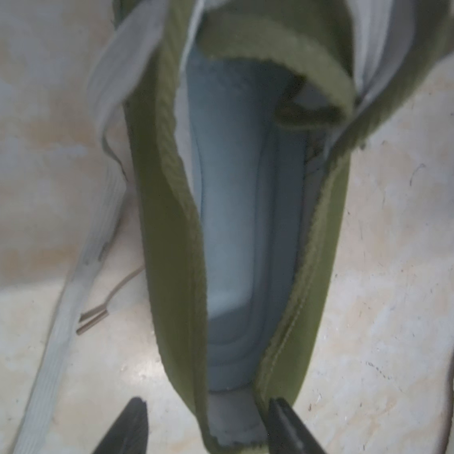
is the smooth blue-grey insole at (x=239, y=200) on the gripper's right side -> Yes.
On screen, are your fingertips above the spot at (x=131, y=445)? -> Yes.
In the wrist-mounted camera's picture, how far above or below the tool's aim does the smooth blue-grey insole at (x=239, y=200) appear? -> Up by 4.8 centimetres.
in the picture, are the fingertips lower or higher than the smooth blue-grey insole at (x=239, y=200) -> Lower.
